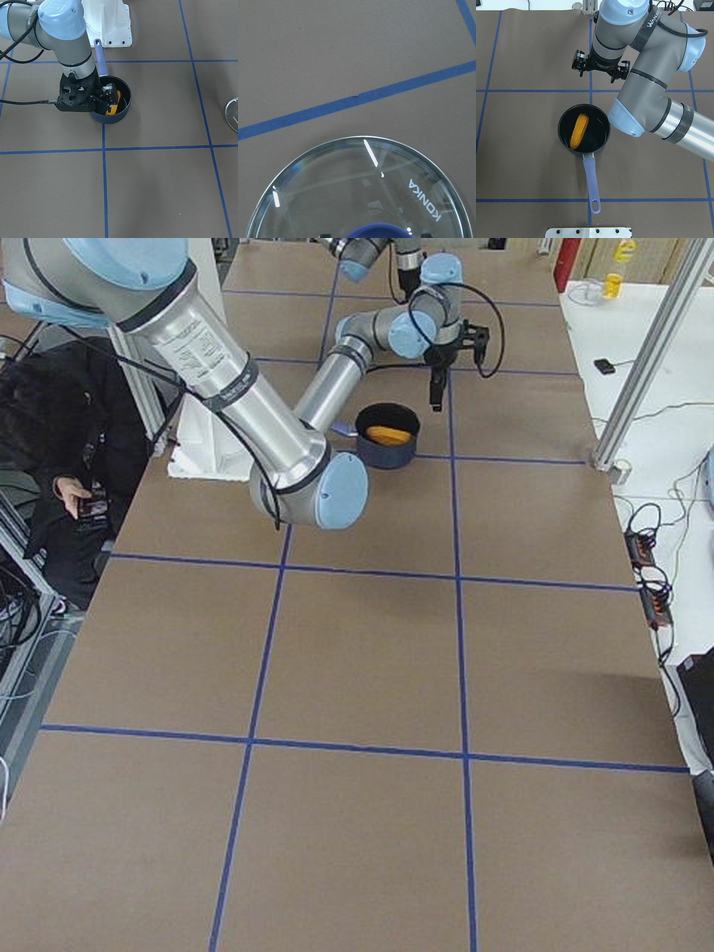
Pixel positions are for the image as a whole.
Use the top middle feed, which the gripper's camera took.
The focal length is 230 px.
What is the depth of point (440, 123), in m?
0.212
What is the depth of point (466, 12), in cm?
23.5
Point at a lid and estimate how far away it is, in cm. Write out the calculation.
Location: (364, 188)
Endpoints: (268, 186), (454, 186)
Size in the image = 454 − 268 = 186 px
True size ≈ 15.9 cm
Depth = focal length × true size ÷ size in the image = 230 × 15.9 ÷ 186 = 19.7 cm
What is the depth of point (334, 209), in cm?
19.3
